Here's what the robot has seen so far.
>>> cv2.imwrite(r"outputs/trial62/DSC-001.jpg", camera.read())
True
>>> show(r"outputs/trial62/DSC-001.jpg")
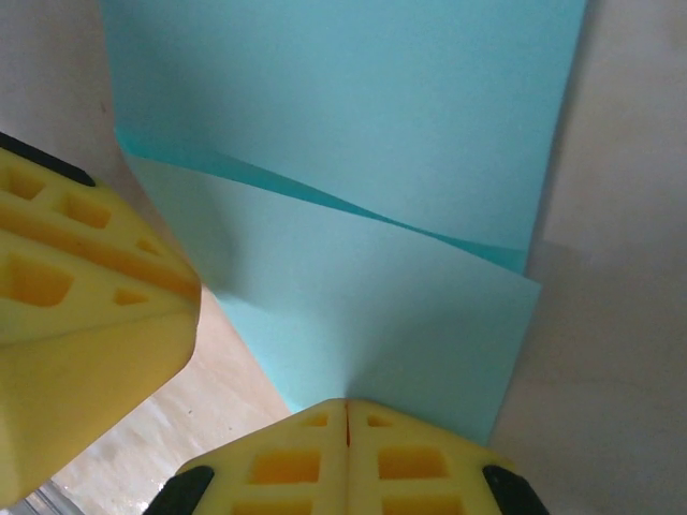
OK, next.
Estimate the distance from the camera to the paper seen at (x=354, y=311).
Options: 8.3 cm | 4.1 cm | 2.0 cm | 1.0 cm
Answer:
8.3 cm
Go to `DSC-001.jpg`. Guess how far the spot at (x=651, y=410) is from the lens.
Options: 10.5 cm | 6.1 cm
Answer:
6.1 cm
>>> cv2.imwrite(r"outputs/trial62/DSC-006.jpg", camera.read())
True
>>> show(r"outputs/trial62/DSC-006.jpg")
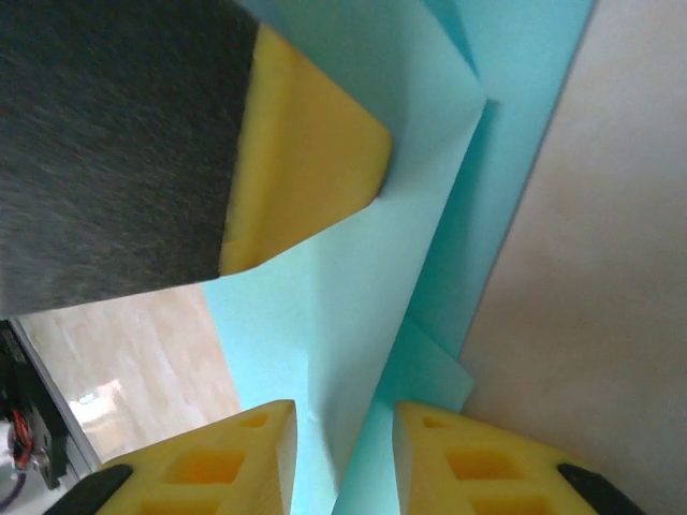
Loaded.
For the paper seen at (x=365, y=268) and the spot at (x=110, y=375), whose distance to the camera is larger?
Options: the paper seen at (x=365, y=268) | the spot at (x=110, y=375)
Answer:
the spot at (x=110, y=375)
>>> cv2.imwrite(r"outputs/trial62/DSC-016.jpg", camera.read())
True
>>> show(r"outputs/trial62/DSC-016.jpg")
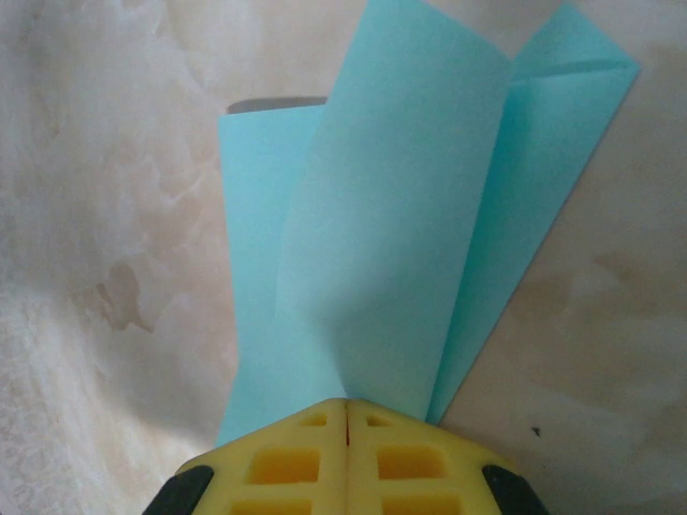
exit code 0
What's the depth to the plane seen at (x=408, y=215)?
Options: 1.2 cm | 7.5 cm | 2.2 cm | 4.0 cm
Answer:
7.5 cm
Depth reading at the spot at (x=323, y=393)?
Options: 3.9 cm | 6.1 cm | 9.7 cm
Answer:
9.7 cm
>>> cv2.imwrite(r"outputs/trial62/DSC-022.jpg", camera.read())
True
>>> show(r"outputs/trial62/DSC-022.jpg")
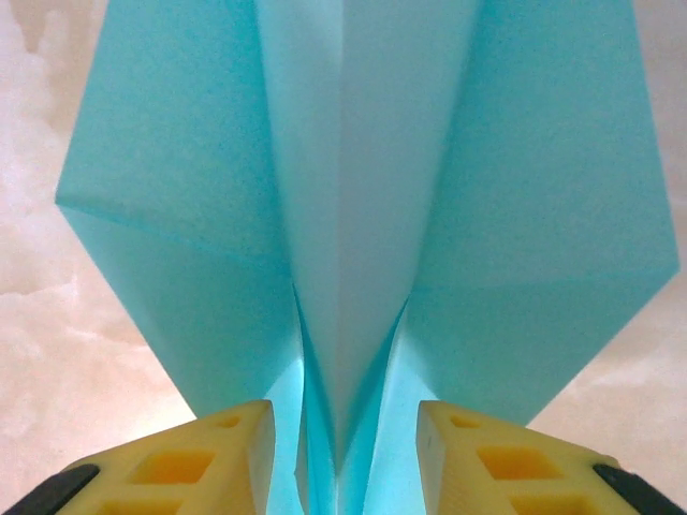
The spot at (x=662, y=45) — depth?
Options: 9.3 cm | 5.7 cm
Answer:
9.3 cm
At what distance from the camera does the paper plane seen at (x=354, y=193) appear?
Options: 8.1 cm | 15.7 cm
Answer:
8.1 cm
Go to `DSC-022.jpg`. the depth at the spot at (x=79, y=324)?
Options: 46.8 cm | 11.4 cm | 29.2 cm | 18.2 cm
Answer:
11.4 cm
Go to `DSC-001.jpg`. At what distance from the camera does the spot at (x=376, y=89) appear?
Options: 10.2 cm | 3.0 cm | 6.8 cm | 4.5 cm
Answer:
6.8 cm
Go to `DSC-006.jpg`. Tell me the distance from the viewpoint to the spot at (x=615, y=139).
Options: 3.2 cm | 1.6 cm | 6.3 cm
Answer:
6.3 cm
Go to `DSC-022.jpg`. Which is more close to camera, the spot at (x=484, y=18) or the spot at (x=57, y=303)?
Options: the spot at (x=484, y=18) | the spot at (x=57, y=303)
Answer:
the spot at (x=484, y=18)
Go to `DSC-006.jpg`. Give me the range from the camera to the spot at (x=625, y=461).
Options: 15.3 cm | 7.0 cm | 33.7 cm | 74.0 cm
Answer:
7.0 cm
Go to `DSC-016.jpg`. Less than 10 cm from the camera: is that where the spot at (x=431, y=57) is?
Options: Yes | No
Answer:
Yes
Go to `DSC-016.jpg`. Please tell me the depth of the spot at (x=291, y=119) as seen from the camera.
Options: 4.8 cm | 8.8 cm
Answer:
8.8 cm
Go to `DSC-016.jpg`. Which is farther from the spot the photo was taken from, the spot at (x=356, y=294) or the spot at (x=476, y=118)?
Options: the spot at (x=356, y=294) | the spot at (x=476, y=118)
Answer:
the spot at (x=356, y=294)
